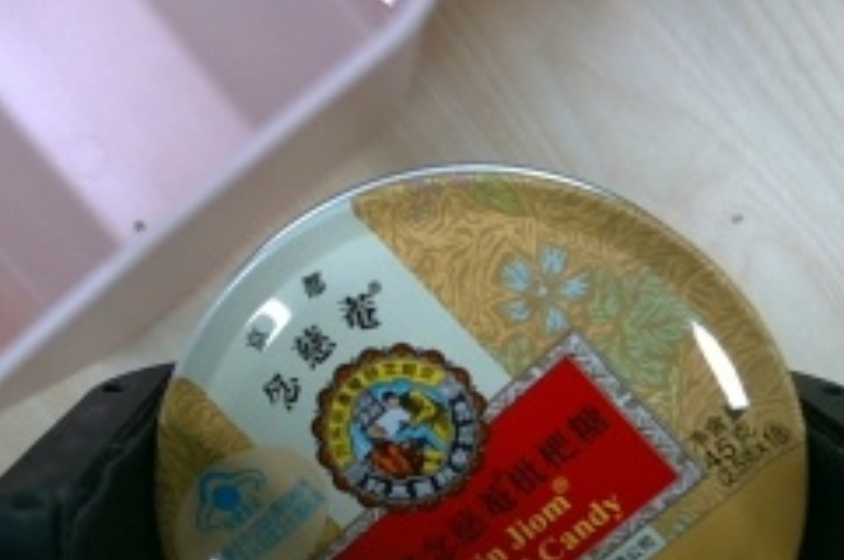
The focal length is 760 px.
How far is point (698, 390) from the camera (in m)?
0.07
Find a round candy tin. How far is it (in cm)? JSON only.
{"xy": [481, 428], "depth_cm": 7.2}
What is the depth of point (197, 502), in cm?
7.6
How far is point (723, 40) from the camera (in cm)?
23.3
